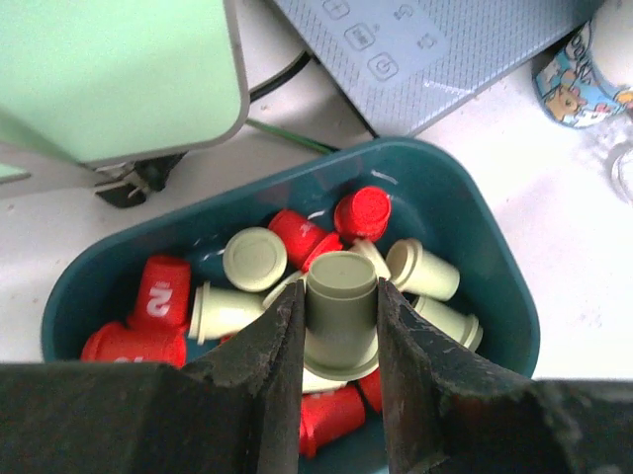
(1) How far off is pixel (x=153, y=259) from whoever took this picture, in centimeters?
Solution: about 21.8 cm
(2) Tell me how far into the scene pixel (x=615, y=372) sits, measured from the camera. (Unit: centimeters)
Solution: about 27.9 cm
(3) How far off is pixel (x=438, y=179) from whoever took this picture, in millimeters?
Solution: about 234 mm
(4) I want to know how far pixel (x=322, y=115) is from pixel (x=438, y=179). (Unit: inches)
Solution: about 4.2 in
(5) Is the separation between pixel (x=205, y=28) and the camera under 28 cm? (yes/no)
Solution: yes
